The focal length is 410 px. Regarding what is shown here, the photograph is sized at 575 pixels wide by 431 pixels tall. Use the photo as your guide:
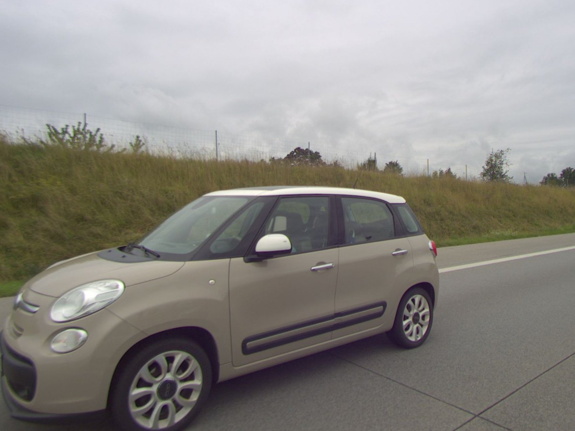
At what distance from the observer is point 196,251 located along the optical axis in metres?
3.66

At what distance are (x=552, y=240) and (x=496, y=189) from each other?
1287 centimetres

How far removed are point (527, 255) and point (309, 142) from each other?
1204 centimetres

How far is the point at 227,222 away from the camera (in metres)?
4.52

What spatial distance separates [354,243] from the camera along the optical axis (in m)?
4.12

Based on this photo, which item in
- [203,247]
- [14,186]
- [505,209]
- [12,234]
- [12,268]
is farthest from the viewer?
[505,209]

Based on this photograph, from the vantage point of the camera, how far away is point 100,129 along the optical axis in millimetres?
22601

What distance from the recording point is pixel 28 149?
45.0 feet

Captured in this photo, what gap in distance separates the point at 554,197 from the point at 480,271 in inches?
1294

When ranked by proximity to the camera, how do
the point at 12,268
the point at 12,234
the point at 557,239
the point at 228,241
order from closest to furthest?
the point at 228,241, the point at 12,268, the point at 12,234, the point at 557,239

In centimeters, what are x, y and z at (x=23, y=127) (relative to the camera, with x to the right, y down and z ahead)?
(-840, -273, 1393)

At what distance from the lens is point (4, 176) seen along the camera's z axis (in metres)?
12.2

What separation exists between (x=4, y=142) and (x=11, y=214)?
288cm

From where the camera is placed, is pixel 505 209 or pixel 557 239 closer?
pixel 557 239

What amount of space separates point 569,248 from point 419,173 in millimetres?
13994

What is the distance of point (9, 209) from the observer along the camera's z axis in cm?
1155

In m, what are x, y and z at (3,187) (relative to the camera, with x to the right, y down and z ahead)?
(-7.62, -0.74, 11.84)

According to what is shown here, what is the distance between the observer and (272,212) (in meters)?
4.21

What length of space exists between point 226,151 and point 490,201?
19026 mm

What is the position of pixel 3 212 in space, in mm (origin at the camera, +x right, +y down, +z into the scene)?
(-7253, -87, 11285)

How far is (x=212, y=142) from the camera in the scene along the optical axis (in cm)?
1797

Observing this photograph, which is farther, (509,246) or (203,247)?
(509,246)

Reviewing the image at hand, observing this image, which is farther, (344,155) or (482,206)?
(482,206)
